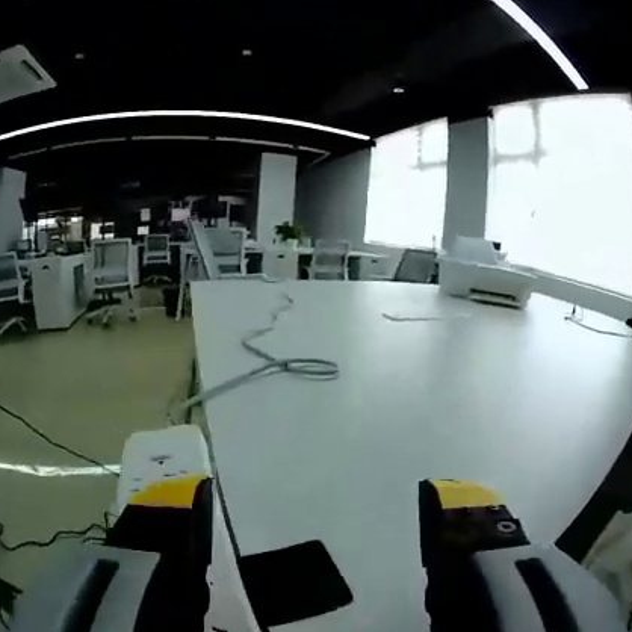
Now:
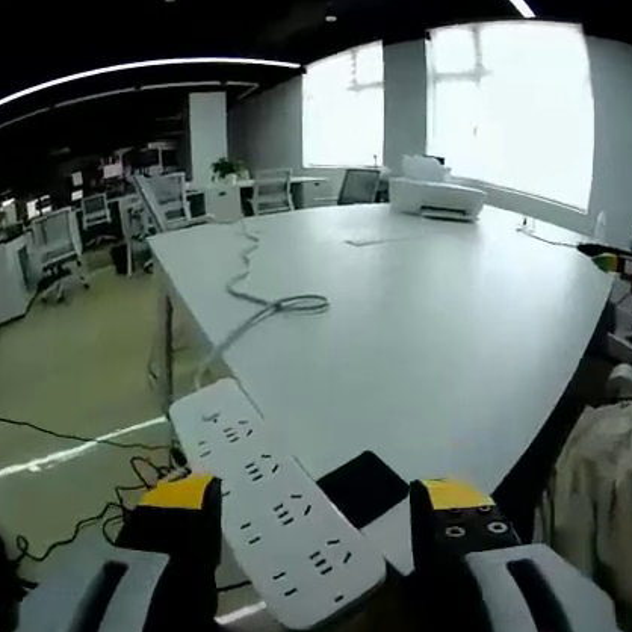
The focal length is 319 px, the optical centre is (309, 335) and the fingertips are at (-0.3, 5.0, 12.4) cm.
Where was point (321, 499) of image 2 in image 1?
[229, 579]
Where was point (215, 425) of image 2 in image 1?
[158, 467]
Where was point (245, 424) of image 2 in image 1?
[189, 474]
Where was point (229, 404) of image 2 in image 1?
[182, 450]
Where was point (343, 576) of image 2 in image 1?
out of view
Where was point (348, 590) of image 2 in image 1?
out of view
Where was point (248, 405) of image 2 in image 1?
[204, 458]
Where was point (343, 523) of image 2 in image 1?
[244, 613]
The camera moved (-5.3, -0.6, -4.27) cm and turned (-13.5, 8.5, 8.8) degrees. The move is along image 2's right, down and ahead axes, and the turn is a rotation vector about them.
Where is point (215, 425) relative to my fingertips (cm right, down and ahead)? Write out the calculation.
Same point in image 1: (158, 467)
Lens distortion: too large to triangulate
Estimated depth ≈ 25.4 cm
Right of the camera ≈ -8.0 cm
Down from the camera ≈ 7.6 cm
Offset = (right, down, depth) − fingertips = (-8.0, 7.6, 25.4) − (-0.3, 5.0, 12.4) = (-7.7, 2.6, 13.0) cm
If I closed now, would that point be between the fingertips? no
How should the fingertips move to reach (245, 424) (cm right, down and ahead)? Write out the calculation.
Same point in image 1: (189, 474)
Lens distortion: too large to triangulate
Estimated depth ≈ 25.4 cm
Right of the camera ≈ -5.3 cm
Down from the camera ≈ 7.4 cm
Offset = (right, down, depth) − fingertips = (-5.3, 7.4, 25.4) − (-0.3, 5.0, 12.4) = (-5.0, 2.4, 13.0) cm
If I closed now, would that point be between the fingertips? no
